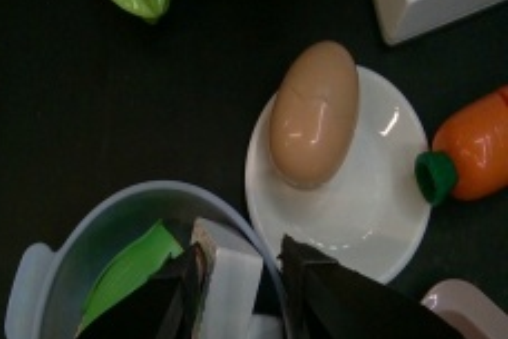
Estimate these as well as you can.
Estimate how far from the lens the grey bowl is. A rough figure will do.
=> 161 millimetres
Any idea how far the white plate at (382, 235) is from the carrot at (473, 155)? A rough figure will do.
=> 49 millimetres
To grasp the egg, what opening width is needed? A rough figure will do.
=> 39 millimetres
From where the camera stands, is the white plate or the carrot closer?
=> the carrot
